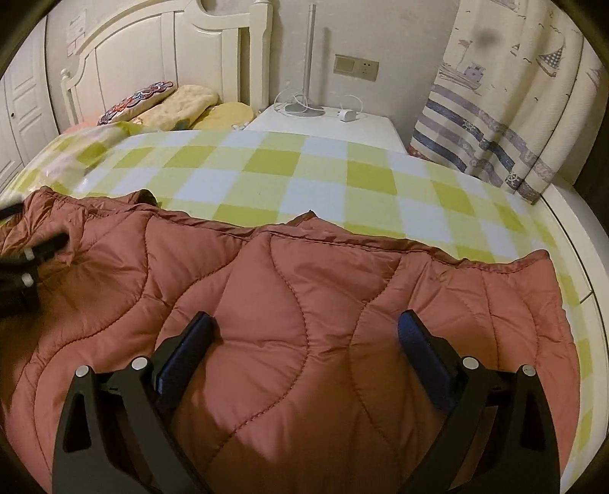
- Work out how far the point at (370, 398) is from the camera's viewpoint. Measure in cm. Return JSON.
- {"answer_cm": 8.2}
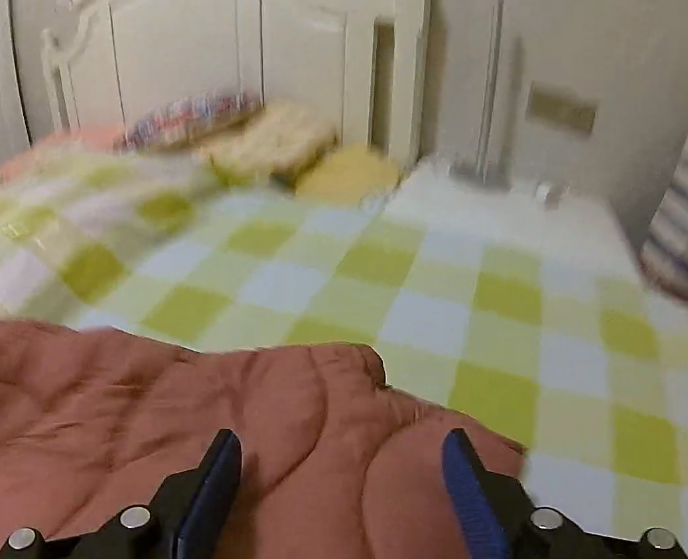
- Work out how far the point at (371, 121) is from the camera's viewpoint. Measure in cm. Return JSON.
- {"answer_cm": 104.7}
